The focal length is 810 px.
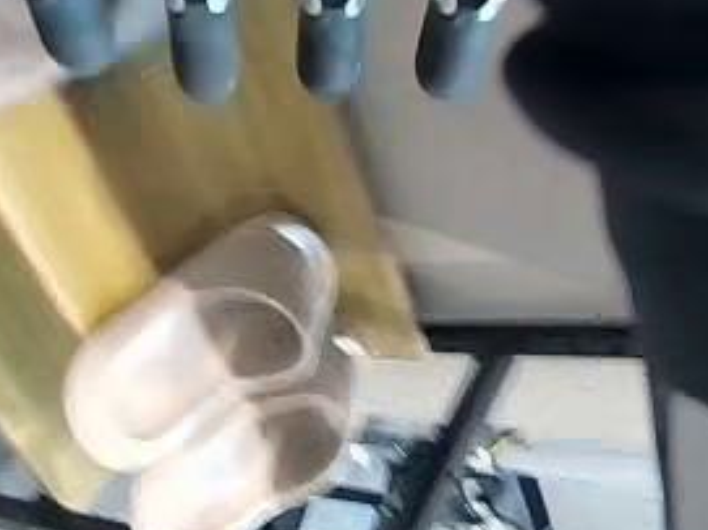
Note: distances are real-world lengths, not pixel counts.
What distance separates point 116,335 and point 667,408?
434 millimetres

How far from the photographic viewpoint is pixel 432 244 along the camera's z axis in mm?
637

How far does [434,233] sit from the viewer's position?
629 millimetres

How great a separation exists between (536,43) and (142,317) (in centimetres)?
44.4

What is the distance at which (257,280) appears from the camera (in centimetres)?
53.3

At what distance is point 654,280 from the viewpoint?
7.9 cm

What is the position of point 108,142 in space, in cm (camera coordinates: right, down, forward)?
(-15.2, -7.6, 50.0)

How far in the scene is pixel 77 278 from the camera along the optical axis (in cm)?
47.6

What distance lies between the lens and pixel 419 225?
630 millimetres

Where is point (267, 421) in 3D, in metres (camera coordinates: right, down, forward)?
(-0.060, 0.110, 0.559)

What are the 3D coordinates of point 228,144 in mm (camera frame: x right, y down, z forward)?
(-89, -84, 572)

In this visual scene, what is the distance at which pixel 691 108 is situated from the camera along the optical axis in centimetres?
6.7

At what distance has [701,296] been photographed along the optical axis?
0.075m

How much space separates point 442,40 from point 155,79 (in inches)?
15.88

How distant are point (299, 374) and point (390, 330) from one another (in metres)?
0.127

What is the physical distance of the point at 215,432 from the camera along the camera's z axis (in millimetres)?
529

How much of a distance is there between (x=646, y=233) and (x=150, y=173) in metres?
0.486
